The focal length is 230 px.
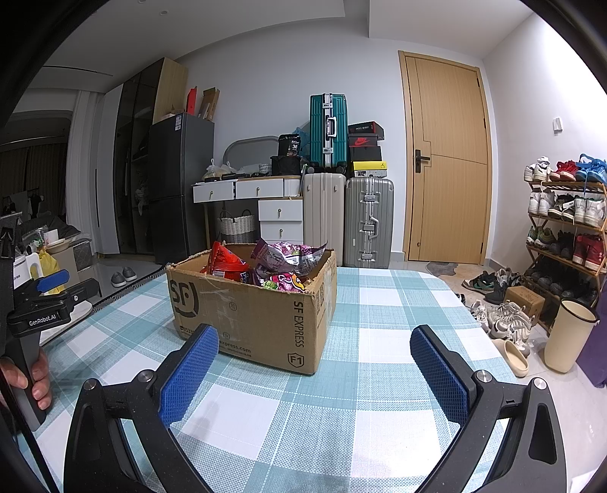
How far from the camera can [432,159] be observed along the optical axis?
5.930 feet

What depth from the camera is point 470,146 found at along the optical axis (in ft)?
5.506

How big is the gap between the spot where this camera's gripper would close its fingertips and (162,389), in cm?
9.0

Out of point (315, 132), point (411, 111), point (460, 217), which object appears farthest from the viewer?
point (460, 217)

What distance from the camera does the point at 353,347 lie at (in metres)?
0.280

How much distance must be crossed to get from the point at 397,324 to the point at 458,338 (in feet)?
0.325

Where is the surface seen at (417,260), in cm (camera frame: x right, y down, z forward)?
(99.4, -2.5, 211.3)

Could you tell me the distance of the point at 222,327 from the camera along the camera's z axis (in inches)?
9.48

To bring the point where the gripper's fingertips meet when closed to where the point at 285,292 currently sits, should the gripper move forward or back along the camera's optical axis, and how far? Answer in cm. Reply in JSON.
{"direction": "forward", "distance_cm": 7.4}

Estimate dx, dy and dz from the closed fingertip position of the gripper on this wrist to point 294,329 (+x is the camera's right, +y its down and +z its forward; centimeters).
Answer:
(-2.1, 2.6, 8.3)

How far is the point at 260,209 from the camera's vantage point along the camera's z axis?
5.600 feet

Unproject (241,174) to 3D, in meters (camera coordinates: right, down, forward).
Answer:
(-0.618, -0.741, 1.780)

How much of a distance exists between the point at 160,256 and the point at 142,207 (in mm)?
590

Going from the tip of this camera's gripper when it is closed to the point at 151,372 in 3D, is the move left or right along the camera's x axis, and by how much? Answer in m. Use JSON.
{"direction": "left", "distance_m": 0.057}

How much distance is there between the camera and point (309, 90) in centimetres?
177.5

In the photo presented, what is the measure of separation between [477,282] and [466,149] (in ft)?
4.313

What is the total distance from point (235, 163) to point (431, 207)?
6.307 feet

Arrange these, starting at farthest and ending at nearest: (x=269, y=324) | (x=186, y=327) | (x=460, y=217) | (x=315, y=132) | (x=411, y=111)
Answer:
1. (x=460, y=217)
2. (x=411, y=111)
3. (x=315, y=132)
4. (x=186, y=327)
5. (x=269, y=324)

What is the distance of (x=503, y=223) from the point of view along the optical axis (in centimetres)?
168.2

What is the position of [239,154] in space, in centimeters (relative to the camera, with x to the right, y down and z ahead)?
(-72.6, -104.8, 199.7)

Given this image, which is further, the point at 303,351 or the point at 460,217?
the point at 460,217

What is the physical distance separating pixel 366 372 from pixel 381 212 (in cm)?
145.3

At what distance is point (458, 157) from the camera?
174.4cm

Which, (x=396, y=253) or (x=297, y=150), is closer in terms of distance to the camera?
(x=297, y=150)

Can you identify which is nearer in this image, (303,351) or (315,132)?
(303,351)

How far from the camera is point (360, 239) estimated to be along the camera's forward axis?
1.634 meters

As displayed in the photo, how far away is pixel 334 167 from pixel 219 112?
151.1cm
